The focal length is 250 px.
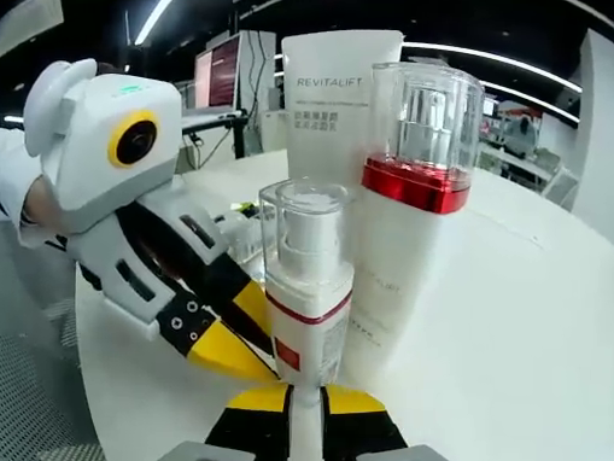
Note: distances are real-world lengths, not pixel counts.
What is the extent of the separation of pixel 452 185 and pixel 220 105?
77.6 centimetres

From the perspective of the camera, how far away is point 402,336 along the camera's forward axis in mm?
106

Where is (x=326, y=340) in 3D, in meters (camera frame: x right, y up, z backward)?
(0.008, -0.043, -0.093)

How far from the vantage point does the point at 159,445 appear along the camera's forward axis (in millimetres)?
90

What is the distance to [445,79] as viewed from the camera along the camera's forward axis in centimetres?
6.4

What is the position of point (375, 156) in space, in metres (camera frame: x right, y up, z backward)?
(0.026, 0.029, -0.093)

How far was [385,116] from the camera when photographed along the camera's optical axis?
3.51 inches

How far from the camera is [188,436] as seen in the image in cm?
10.0

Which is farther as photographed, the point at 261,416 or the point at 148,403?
the point at 148,403

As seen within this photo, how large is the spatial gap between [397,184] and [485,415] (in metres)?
0.165

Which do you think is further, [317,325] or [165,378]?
[165,378]

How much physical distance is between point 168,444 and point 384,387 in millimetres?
143

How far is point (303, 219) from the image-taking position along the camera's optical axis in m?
0.073

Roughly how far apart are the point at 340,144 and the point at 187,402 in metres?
0.172

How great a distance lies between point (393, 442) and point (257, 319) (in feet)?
0.316

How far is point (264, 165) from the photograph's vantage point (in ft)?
1.968

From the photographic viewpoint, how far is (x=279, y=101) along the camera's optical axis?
12.484 feet

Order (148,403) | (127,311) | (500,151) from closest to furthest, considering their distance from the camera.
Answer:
(127,311)
(148,403)
(500,151)

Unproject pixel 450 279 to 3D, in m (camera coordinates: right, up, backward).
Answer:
(0.152, -0.047, -0.235)

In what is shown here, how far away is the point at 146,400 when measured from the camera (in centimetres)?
11.6

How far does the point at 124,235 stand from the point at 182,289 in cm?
4.4

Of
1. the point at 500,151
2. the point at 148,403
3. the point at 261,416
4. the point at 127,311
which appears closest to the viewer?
the point at 261,416

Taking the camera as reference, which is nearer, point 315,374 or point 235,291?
point 315,374
